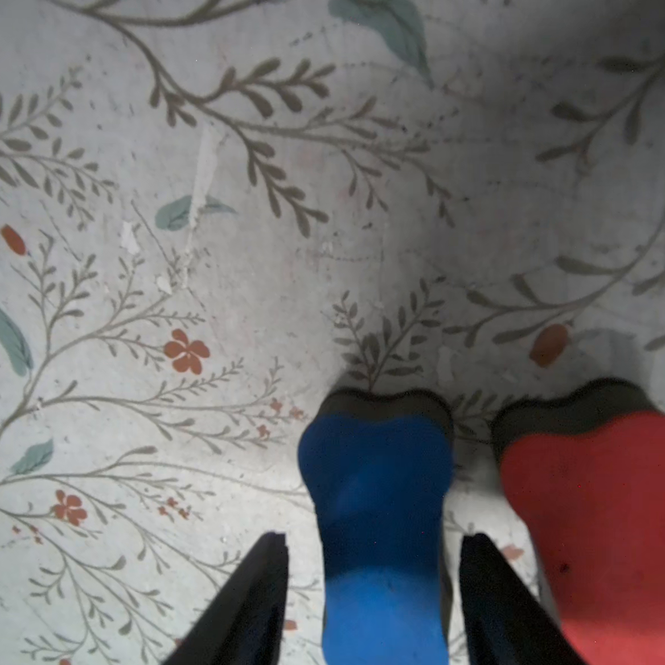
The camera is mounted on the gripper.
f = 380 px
Q1. Do you know how far the fingertips are from the blue eraser at column 381, row 473? Tell me briefly.
A1. 2.1 cm.

